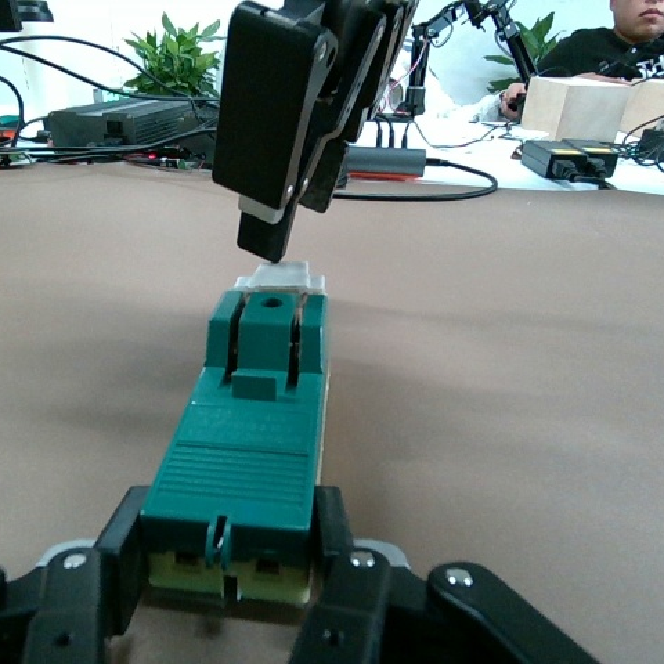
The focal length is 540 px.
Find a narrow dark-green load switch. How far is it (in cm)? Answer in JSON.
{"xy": [227, 508], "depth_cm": 13.4}
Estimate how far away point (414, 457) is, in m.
0.20
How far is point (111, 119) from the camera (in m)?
0.68
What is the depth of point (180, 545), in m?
0.13
